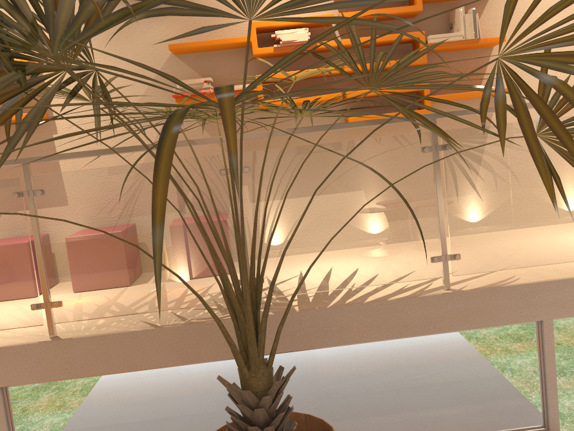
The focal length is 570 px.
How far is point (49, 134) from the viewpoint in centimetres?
415

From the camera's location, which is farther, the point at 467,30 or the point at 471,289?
the point at 467,30

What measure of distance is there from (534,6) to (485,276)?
186 cm

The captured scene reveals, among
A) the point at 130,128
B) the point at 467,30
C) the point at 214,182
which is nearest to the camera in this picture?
the point at 130,128

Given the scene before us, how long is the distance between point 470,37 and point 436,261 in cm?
187

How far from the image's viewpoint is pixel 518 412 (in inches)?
118

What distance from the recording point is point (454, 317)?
2.88 metres

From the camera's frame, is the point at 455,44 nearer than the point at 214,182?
No

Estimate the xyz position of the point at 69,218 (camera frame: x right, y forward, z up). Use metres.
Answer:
(-1.06, 2.80, -0.02)

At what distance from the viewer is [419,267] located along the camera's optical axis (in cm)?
288

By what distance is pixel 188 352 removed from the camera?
2.86 meters

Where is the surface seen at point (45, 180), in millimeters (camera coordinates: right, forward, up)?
(-1162, 2774, 168)

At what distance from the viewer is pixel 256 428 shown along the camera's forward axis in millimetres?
2138

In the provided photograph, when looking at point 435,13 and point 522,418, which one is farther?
point 435,13

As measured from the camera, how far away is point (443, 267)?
2908 mm

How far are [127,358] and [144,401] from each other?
0.25 m

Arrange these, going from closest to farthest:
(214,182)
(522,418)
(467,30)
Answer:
(214,182), (522,418), (467,30)

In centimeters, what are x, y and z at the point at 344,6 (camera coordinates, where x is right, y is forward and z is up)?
(18, 178, 66)

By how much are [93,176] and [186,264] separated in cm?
62

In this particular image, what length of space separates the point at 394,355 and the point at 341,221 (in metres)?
0.75

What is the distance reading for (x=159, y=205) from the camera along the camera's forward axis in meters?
0.63

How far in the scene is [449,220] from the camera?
9.38 ft

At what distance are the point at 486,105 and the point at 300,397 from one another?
202 centimetres
